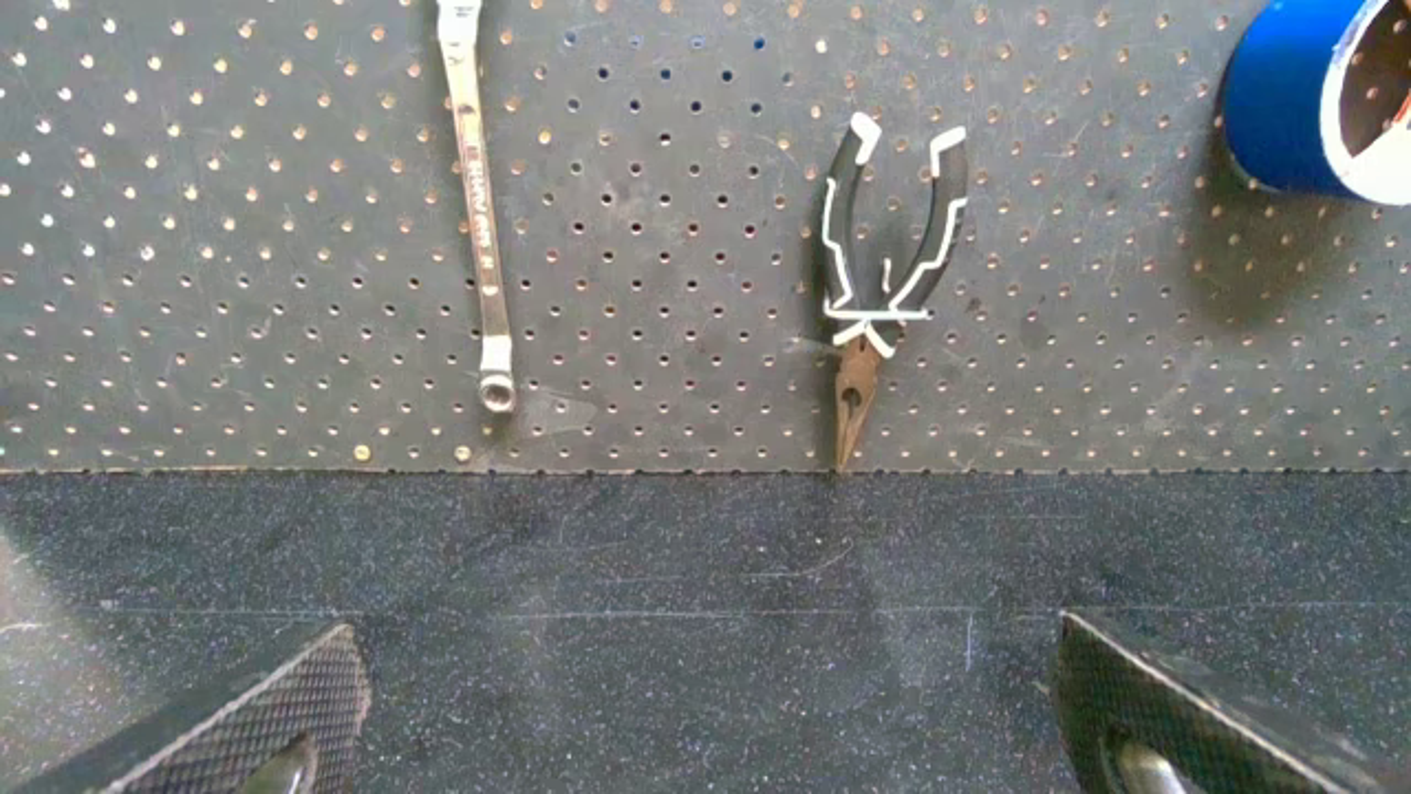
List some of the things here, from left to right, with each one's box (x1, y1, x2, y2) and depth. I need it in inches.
metal wrench: [437, 0, 516, 412]; 10.7 in
black and white pliers: [822, 112, 968, 470]; 13.6 in

